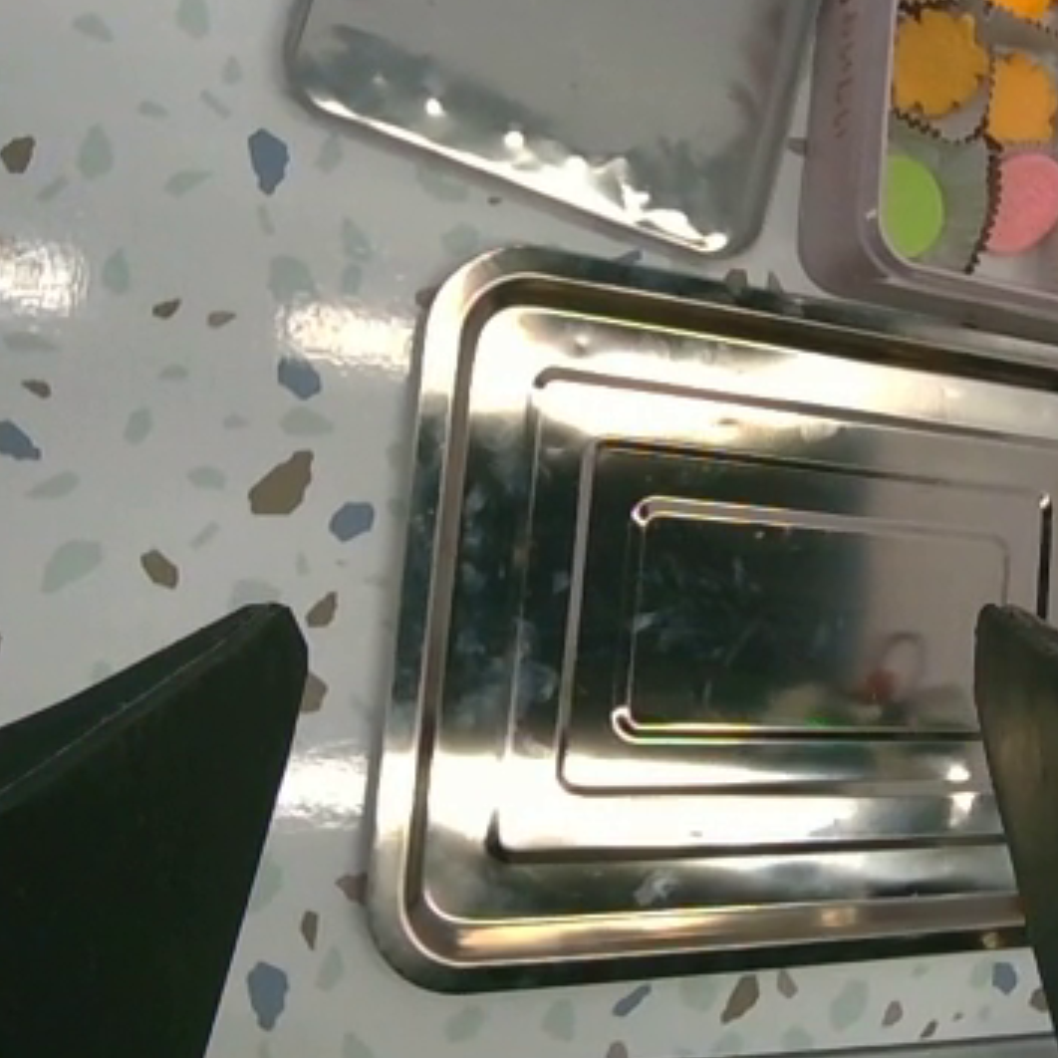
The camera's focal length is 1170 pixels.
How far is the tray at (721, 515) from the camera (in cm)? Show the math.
Actual size ≈ 25.4 cm
Edges: (744, 967), (811, 307)
Size in pixels = √((811 − 744)² + (967 − 307)²) = 663 px
Depth = focal length × actual size ÷ size in pixels = 1170 × 25.4 ÷ 663 = 44.8 cm
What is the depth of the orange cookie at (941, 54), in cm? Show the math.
Actual size ≈ 4.0 cm
Edges: (941, 10), (941, 112)
Size in pixels = 112 − 10 = 102 px
Depth = focal length × actual size ÷ size in pixels = 1170 × 4.0 ÷ 102 = 45.9 cm
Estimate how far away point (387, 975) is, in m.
0.391
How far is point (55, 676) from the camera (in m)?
0.354
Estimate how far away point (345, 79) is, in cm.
39.8
